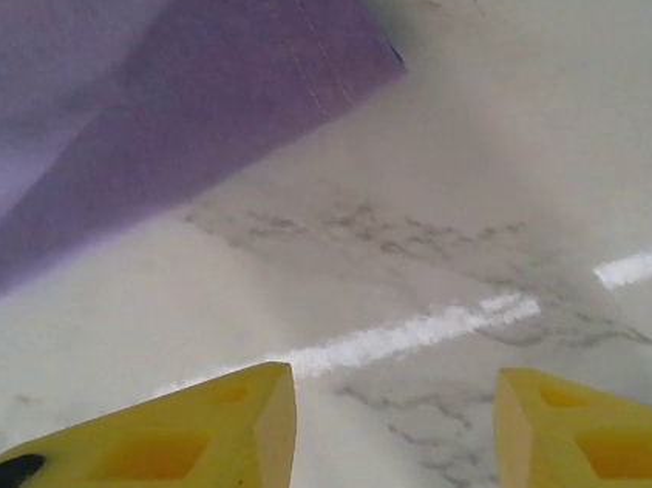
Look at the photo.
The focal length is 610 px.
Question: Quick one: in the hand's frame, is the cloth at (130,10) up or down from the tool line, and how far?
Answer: up by 0.043 metres

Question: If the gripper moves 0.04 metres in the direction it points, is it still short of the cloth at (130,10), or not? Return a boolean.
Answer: true

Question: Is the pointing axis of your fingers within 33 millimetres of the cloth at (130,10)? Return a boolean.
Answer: false

